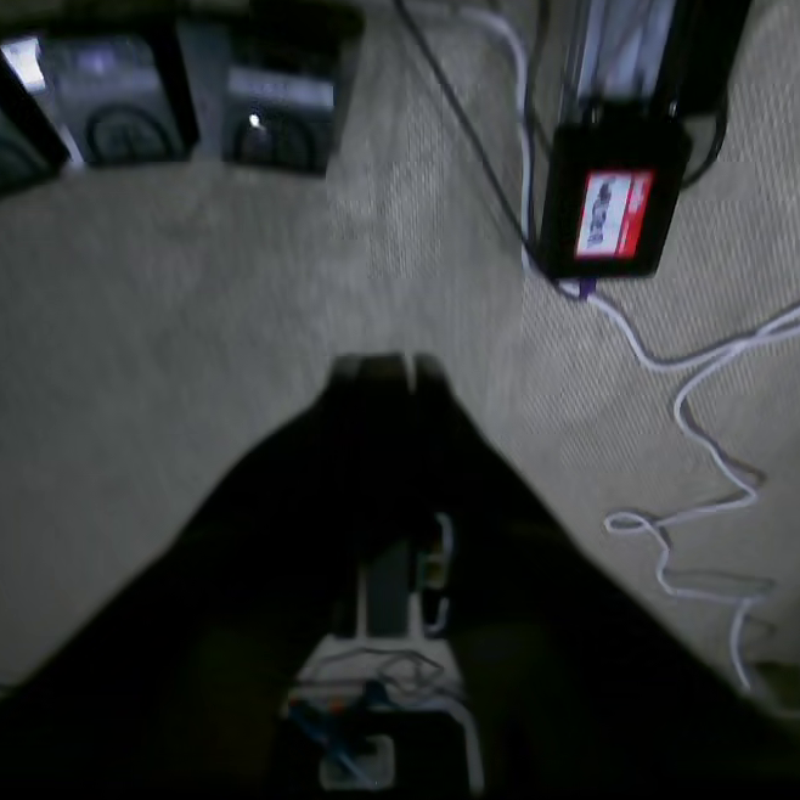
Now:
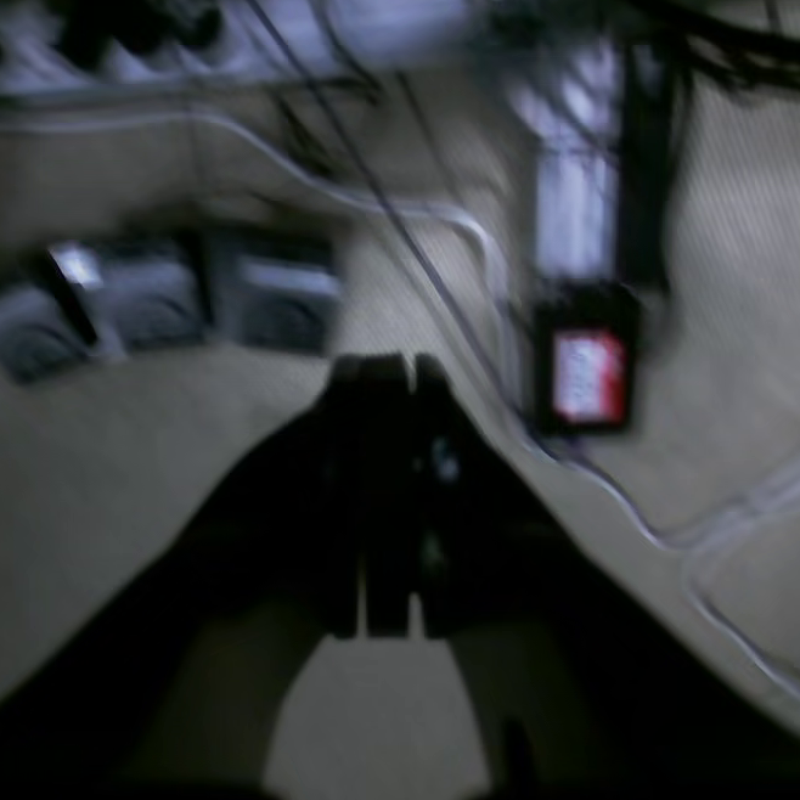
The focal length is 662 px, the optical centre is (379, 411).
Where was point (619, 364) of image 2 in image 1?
[651, 201]
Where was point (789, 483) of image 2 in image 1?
out of view
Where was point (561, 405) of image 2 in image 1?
[580, 247]
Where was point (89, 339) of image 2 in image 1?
[53, 154]
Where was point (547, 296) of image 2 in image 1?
[580, 116]
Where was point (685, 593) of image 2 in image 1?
[675, 412]
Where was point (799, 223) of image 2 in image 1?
out of view
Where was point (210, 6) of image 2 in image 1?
out of view
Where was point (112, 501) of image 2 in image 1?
[105, 322]
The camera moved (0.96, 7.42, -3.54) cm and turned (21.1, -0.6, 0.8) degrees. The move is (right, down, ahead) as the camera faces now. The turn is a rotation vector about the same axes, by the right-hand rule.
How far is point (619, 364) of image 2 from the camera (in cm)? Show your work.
Match in image 1: (651, 201)
Lens distortion: small
With the camera's turn undone = (651, 201) rotated by (-21.1, 0.6, -0.8) degrees = (645, 448)
Parallax in y = 448 - 364 = 84 px
Pixels from centre = 448 - 411 = 37 px
Depth = (focal length × move down - pixels from centre × move ahead) / parallax = (662 × 7.42 - 37 × (-3.54)) / 84 = (4912.04 - (-130.98)) / 84 = 5043.02 / 84 = 60.0 cm
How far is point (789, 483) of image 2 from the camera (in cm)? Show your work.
Match in image 1: out of view, so can't triangulate
Estimated depth ≈ 77.5 cm
